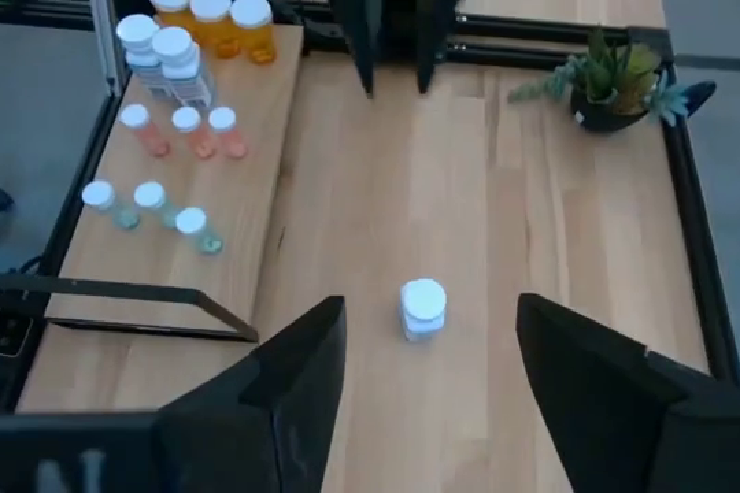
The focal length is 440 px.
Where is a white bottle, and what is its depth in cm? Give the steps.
Pixel: (177, 49)
Opposite edges: (164, 77), (203, 60)
Size in pixels = sqrt((203 - 164)^2 + (77 - 60)^2) = 43 px
True size ≈ 4.4 cm
Distance = focal length * true size / size in pixels = 440 * 4.4 / 43 = 45.0 cm
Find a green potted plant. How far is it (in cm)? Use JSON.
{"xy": [622, 91], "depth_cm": 50.3}
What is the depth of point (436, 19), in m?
0.264
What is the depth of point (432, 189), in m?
0.545
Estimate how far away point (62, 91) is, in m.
1.588
